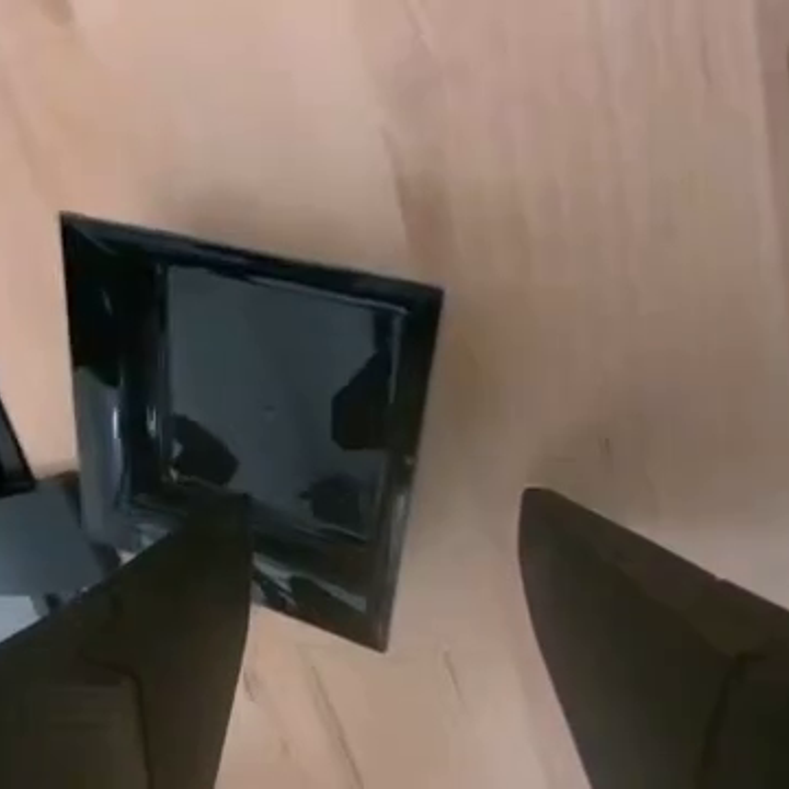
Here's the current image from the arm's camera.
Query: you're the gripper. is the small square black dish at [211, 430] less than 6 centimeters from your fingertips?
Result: Yes.
